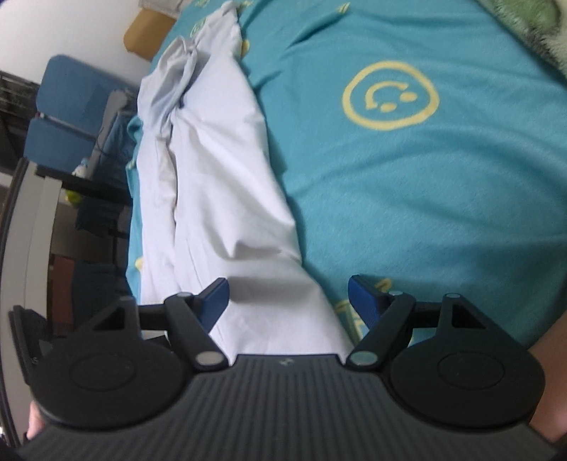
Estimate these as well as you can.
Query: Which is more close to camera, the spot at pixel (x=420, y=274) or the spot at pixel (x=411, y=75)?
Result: spot at pixel (x=420, y=274)
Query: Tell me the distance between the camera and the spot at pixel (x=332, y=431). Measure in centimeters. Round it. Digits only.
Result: 4
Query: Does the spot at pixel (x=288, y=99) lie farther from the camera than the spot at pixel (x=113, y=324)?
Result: yes
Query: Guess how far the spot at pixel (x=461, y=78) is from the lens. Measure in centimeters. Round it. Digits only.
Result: 15
